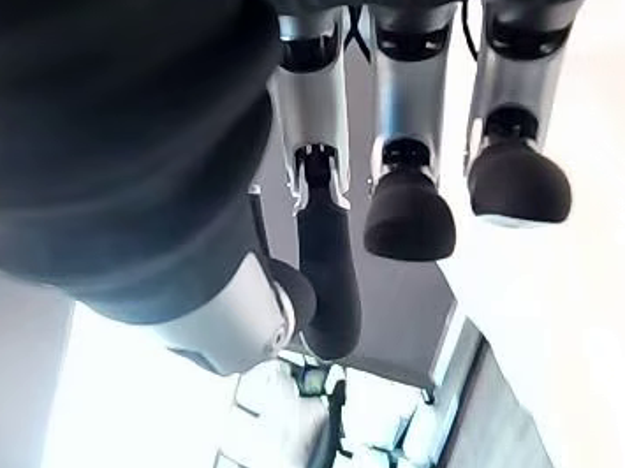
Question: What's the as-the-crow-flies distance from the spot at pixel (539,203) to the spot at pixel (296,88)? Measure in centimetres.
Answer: 6.4 cm.

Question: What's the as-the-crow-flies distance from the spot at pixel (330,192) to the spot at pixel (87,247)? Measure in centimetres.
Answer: 9.0 cm.

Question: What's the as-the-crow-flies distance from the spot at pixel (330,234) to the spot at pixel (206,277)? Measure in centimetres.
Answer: 7.5 cm.

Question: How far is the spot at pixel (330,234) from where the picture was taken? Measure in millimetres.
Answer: 155 mm.

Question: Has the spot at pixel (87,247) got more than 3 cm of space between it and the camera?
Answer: Yes.

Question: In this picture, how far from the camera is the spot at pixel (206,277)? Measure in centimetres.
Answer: 8.4 cm.

